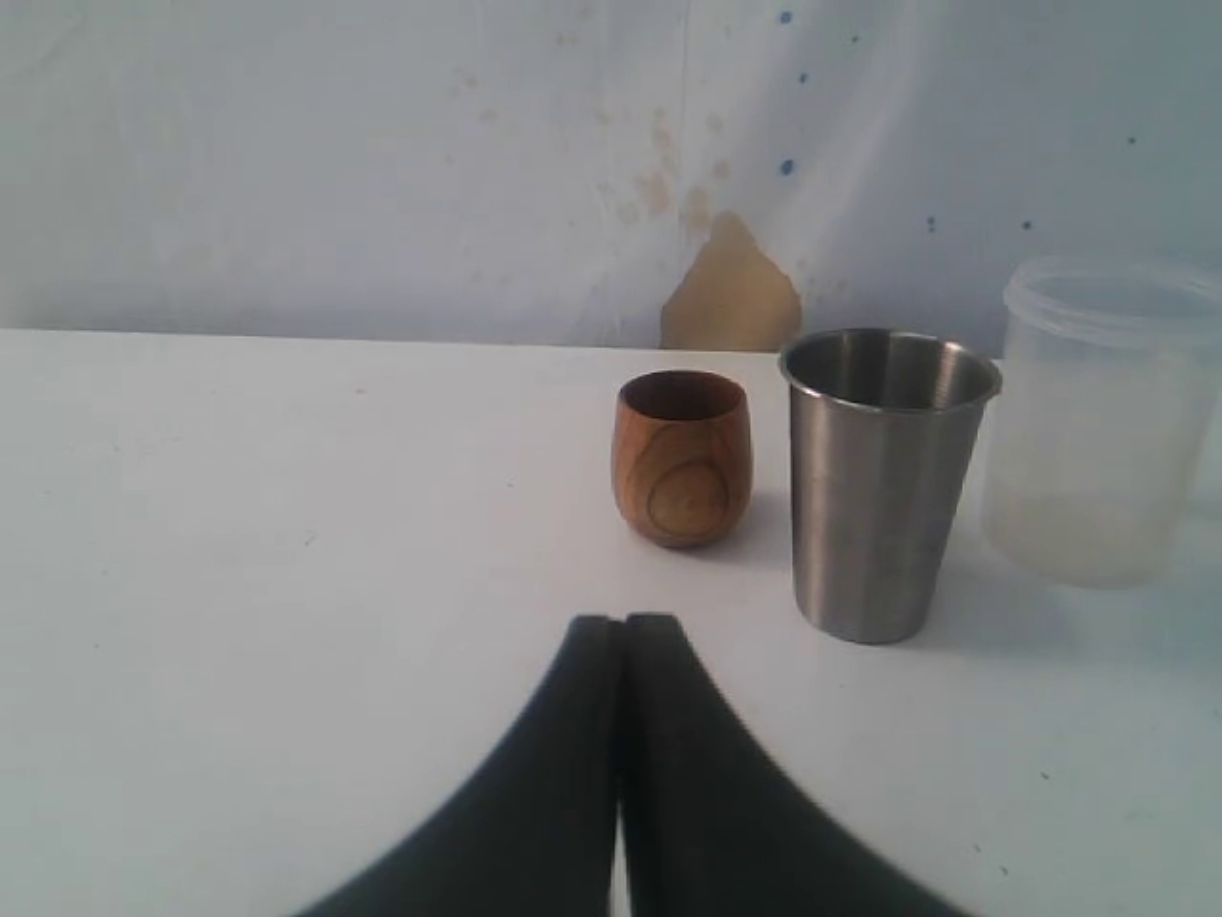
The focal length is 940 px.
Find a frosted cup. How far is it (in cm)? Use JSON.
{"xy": [1098, 421], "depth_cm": 42.8}
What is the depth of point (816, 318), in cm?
76.3
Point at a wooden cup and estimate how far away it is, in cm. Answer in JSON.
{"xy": [682, 457], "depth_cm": 45.9}
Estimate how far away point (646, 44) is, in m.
0.687
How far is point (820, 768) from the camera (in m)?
0.360
